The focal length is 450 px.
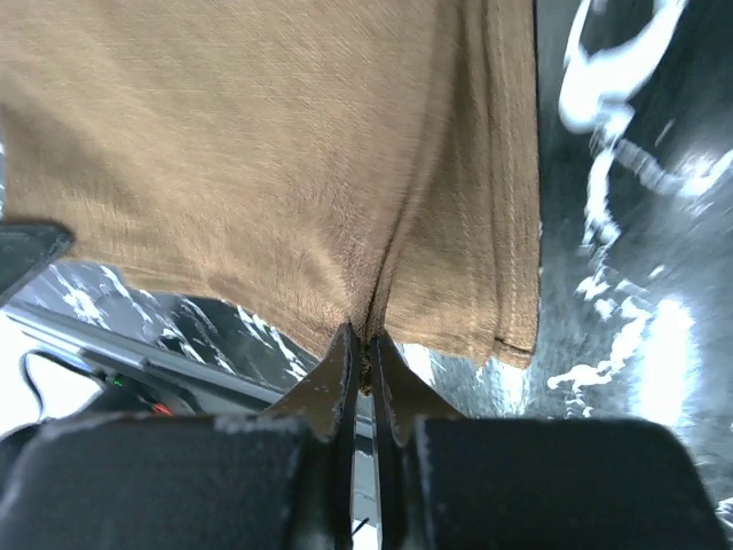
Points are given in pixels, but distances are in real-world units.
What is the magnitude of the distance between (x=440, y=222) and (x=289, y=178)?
60mm

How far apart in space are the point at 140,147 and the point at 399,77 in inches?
5.29

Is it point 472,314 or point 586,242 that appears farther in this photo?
point 472,314

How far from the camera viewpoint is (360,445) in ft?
0.282

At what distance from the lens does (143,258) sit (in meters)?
0.243

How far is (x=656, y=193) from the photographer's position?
0.359 feet

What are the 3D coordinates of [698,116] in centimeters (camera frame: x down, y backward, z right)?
(-3.5, -9.6, 7.1)

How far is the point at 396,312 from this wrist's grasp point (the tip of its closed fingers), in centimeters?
3.3

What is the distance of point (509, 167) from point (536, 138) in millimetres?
11

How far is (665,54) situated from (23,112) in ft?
0.860

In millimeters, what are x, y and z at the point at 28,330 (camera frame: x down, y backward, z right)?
(69, -608, -471)

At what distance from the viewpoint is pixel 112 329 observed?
1.338 ft

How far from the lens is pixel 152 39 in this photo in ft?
0.508

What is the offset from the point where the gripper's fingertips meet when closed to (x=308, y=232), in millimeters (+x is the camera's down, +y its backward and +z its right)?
(-38, -26, -23)

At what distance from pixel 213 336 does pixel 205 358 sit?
4.2 cm

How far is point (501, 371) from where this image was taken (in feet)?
0.587

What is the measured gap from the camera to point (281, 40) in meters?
0.132

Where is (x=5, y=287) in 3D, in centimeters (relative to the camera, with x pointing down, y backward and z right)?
(0.4, -22.3, -18.4)

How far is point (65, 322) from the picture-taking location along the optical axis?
0.478 meters

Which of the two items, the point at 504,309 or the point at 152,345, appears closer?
the point at 504,309

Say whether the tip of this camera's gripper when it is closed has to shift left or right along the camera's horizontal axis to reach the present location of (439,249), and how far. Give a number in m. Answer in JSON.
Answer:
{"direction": "right", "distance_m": 0.025}

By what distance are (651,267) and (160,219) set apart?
0.693ft

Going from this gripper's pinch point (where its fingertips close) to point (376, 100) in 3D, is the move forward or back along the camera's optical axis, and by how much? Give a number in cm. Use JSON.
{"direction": "back", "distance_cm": 2.0}

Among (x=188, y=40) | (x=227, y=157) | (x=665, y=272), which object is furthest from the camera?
(x=227, y=157)

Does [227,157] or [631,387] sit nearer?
[631,387]

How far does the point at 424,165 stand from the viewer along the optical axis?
133mm

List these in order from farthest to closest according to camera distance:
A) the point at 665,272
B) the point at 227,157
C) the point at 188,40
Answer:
the point at 227,157 → the point at 188,40 → the point at 665,272
